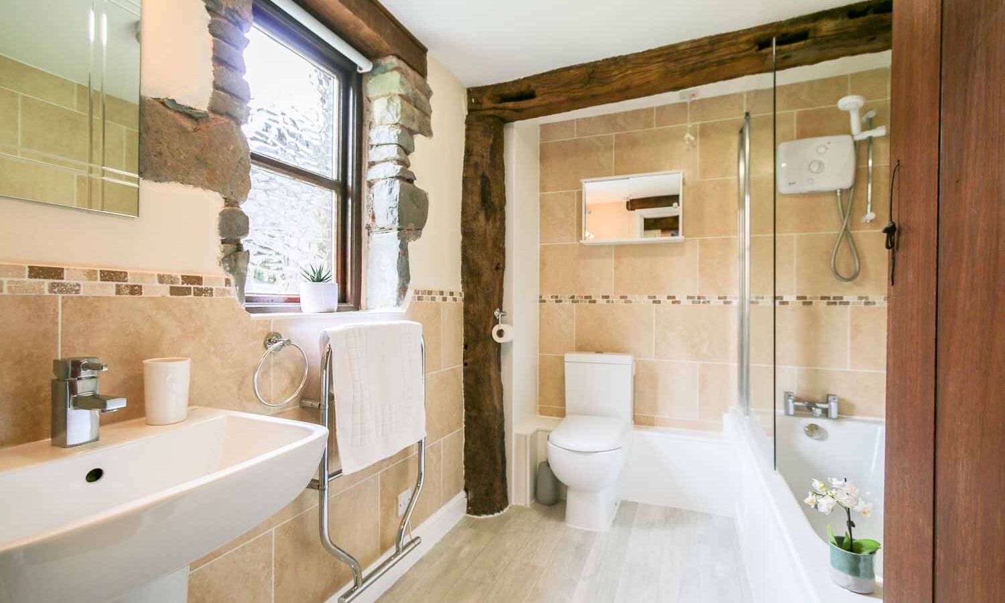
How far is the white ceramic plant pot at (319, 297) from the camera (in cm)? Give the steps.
Opposite edges: (299, 297), (338, 297)
Physical size ≈ 14.1 cm
Size in the image = 338 − 299 = 39 px
Focal length ≈ 440 px
Distance = focal length × physical size / size in the image = 440 × 14.1 / 39 = 159.1 cm
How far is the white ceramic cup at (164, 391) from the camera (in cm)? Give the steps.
Opposite edges: (165, 357), (165, 425)
Physical size ≈ 15.2 cm
Size in the image = 425 − 357 = 68 px
Distance = focal length × physical size / size in the image = 440 × 15.2 / 68 = 98.4 cm
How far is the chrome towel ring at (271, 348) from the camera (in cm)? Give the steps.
Opposite edges: (277, 332), (277, 408)
Physical size ≈ 23.0 cm
Size in the image = 408 − 332 = 76 px
Distance = focal length × physical size / size in the image = 440 × 23.0 / 76 = 133.2 cm
